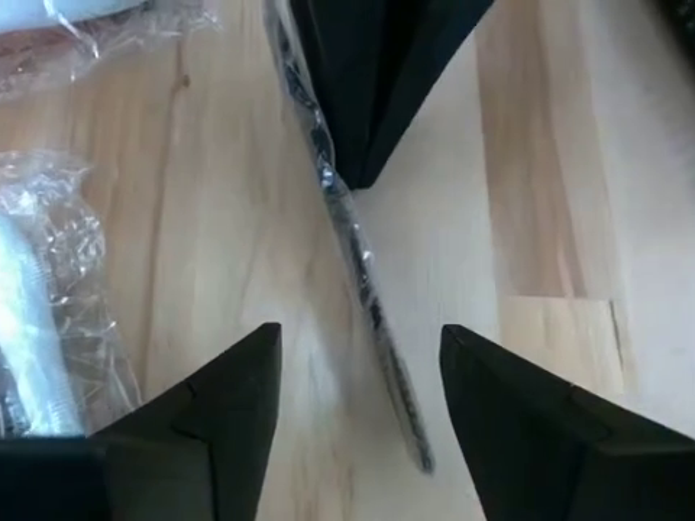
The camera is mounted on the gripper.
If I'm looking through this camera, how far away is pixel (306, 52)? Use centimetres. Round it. ~11 cm.
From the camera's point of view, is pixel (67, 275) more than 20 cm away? Nope.
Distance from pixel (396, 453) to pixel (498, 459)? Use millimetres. ~48 mm.
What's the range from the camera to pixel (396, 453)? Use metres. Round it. ~0.12 m.
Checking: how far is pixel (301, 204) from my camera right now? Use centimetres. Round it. ~13 cm.
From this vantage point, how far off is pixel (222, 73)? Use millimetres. ~141 mm.
